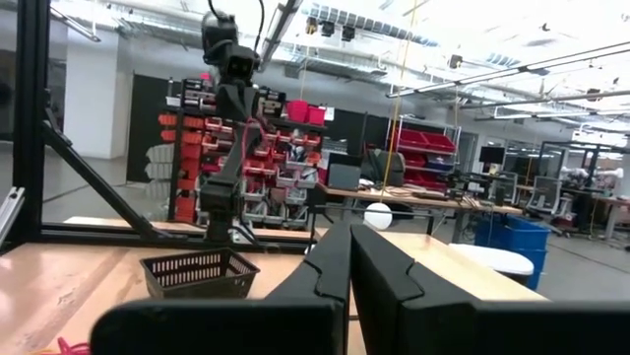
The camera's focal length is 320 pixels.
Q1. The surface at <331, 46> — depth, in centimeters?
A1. 418

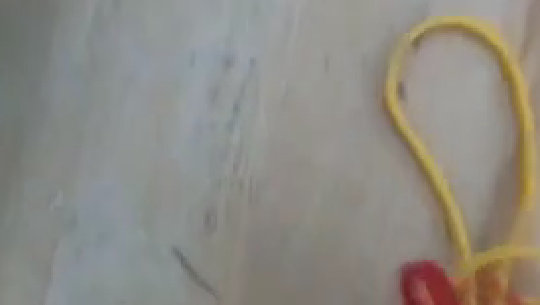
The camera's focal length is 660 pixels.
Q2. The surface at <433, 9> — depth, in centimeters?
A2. 15

